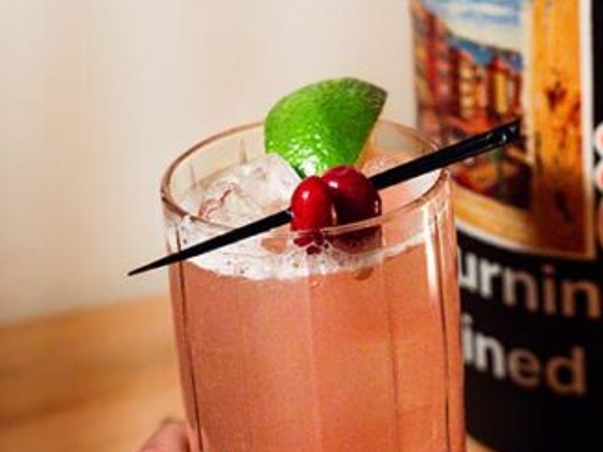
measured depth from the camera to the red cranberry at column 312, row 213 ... 66.0 cm
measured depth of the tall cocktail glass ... 68.9 cm
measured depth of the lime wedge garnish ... 69.2 cm
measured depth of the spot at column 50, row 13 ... 86.6 cm
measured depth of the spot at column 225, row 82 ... 89.7 cm
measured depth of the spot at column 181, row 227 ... 68.3 cm
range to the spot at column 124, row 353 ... 89.8 cm
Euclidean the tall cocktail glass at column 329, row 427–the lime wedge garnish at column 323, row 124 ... 7.2 cm
